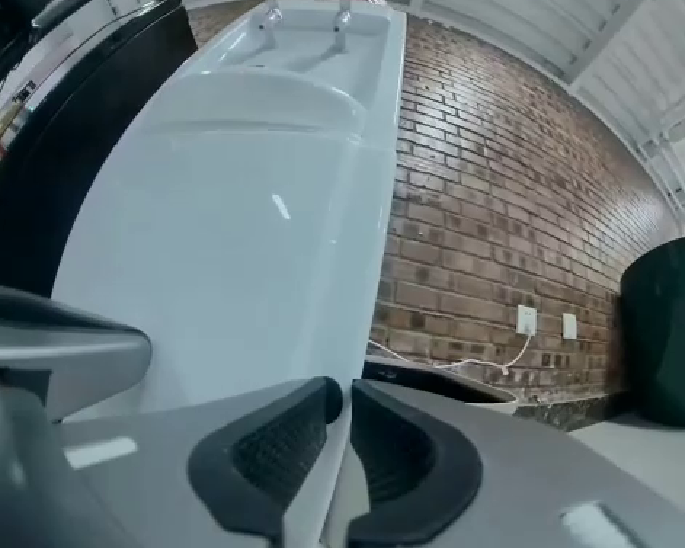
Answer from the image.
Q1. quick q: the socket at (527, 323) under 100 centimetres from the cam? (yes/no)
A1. Yes

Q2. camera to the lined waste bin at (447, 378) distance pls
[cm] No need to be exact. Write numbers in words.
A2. Thirty-two centimetres

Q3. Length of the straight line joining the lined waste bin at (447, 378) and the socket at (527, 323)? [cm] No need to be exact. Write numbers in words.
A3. Forty-eight centimetres

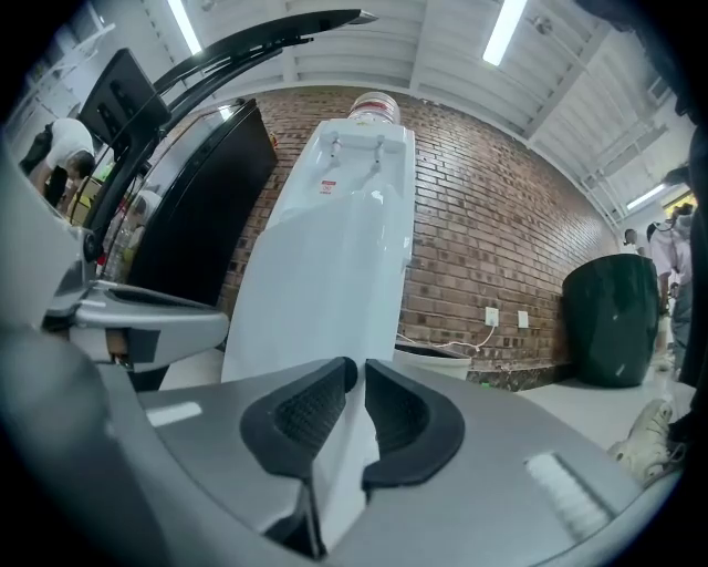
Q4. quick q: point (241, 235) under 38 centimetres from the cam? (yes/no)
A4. No

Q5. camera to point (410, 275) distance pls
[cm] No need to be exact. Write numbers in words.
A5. Seventy centimetres

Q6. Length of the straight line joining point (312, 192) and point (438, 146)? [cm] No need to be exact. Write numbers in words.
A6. One hundred fifteen centimetres

